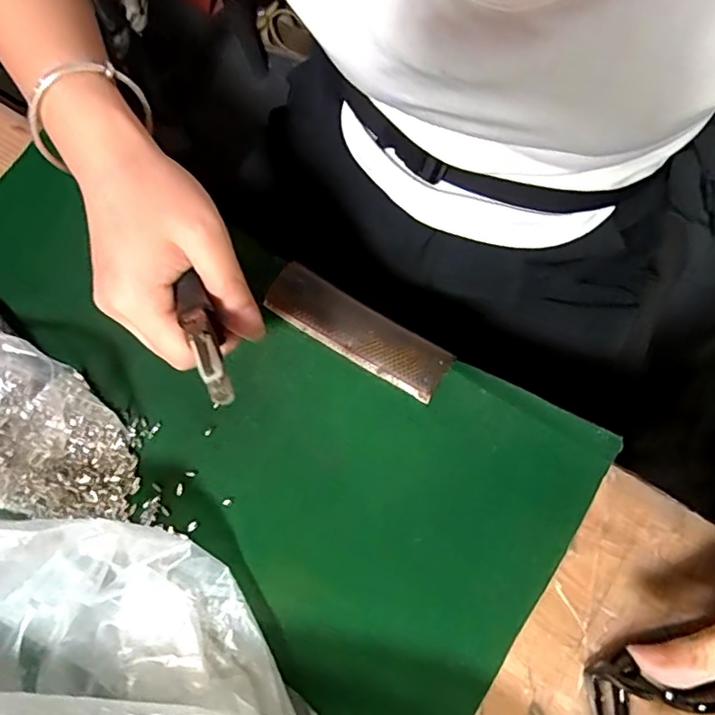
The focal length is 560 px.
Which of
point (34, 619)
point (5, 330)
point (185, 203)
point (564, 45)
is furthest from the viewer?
point (5, 330)

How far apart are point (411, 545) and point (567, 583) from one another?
3.39 inches

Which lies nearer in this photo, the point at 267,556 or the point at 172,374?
the point at 267,556

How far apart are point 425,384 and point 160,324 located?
15.2 centimetres

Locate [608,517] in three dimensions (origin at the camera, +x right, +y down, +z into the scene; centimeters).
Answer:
(14.0, 8.9, 31.1)

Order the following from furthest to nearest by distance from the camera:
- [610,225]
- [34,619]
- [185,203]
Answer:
1. [610,225]
2. [34,619]
3. [185,203]

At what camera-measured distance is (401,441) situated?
32.4 cm

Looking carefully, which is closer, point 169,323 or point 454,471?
point 169,323

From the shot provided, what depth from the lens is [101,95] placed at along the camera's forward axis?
0.254 meters

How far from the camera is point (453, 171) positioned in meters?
0.376

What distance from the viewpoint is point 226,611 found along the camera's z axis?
29.3 cm

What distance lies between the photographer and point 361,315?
13.43 inches

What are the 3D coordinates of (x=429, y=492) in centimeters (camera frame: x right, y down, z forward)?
(4.1, 7.6, 31.6)

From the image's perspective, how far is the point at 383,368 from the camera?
1.090 feet

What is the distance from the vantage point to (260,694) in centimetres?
28.2

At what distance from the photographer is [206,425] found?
1.085 feet

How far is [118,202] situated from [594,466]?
275 millimetres

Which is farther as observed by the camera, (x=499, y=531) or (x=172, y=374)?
(x=172, y=374)

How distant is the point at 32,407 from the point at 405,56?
27.0cm

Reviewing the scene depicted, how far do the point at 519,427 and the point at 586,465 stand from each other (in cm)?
4.1

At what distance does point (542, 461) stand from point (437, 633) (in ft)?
0.356

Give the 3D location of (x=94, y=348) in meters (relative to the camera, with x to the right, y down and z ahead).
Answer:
(-0.162, -0.006, 0.348)

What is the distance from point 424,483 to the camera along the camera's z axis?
317 mm
